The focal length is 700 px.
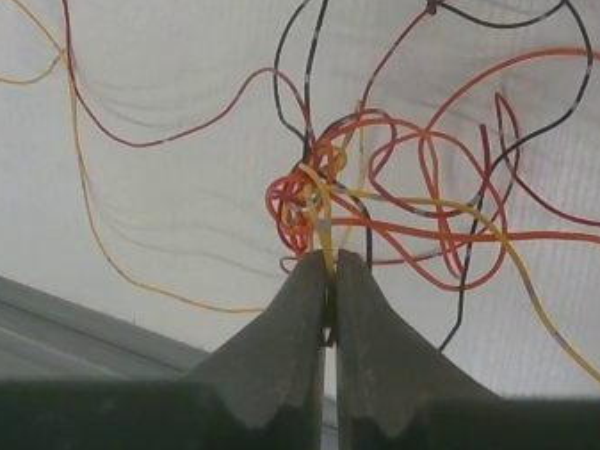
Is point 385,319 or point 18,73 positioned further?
point 18,73

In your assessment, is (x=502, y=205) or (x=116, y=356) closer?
(x=502, y=205)

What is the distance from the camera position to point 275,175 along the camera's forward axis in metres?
0.330

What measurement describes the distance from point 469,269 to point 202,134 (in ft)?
0.465

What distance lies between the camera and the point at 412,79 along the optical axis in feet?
0.934

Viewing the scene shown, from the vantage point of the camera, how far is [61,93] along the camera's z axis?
36.7 centimetres

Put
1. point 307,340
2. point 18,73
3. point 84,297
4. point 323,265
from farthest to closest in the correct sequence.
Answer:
point 84,297 → point 18,73 → point 323,265 → point 307,340

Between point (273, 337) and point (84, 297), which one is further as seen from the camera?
point (84, 297)

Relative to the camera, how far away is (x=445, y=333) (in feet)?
1.071

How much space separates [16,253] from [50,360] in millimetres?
73

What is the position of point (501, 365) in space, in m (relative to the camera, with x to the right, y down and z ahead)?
(0.094, 0.065, 0.321)

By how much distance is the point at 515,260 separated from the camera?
0.967ft

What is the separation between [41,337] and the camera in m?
0.445

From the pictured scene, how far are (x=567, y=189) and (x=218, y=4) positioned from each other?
0.560 ft

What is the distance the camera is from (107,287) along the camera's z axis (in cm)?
40.6

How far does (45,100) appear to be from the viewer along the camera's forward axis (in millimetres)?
373

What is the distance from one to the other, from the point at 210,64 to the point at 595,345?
0.697ft

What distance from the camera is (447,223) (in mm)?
301

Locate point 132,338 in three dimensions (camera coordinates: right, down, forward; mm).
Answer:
(-96, 65, 413)

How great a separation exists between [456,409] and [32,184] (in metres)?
0.400

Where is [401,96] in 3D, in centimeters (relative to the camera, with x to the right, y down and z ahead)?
(4.3, -5.4, 28.9)

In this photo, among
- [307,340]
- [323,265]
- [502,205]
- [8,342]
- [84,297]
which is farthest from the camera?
[8,342]

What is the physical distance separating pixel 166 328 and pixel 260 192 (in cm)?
11.0
